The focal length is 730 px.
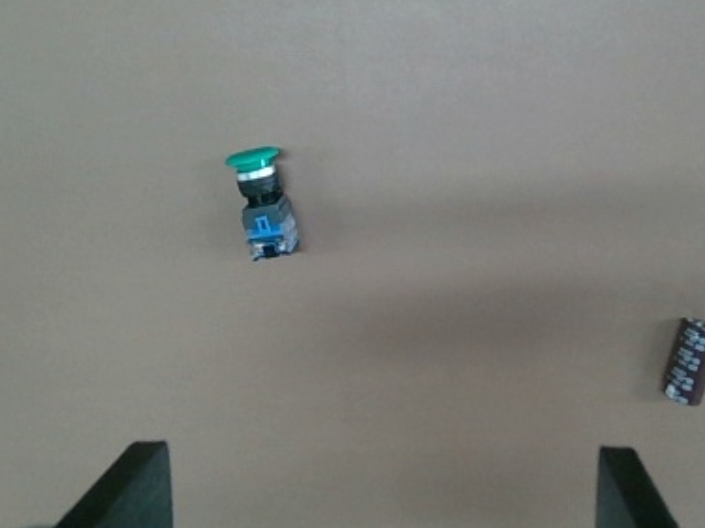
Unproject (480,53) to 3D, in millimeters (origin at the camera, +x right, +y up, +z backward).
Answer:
(95, 156, -523)

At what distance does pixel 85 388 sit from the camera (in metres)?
0.626

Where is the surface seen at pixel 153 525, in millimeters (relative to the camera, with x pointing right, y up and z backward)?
(-39, -52, -155)

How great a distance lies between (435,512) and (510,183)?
0.280 m

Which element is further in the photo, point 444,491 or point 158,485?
point 444,491

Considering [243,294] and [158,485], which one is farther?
[243,294]

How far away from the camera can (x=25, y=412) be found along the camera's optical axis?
0.638 m

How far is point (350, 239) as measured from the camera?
0.570 metres

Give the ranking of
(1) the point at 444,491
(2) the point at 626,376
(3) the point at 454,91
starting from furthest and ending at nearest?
1. (1) the point at 444,491
2. (2) the point at 626,376
3. (3) the point at 454,91

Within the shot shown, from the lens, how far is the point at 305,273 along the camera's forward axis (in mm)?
581

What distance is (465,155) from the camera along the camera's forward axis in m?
0.543

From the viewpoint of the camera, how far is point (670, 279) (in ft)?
1.787

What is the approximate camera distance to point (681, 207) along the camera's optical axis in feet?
1.740

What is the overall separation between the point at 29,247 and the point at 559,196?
416mm

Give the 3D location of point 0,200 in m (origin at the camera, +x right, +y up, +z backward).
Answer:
(-0.272, 0.051, -0.597)

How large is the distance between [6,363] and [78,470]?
0.347 feet

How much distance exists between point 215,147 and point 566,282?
0.953ft

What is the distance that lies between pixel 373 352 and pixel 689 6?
0.357 m

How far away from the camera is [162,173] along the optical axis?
0.576 meters

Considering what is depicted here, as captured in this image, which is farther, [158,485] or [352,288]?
[352,288]

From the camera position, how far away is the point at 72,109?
0.573 m

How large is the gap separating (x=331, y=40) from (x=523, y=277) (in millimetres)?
232

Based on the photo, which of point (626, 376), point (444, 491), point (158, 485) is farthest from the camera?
point (444, 491)
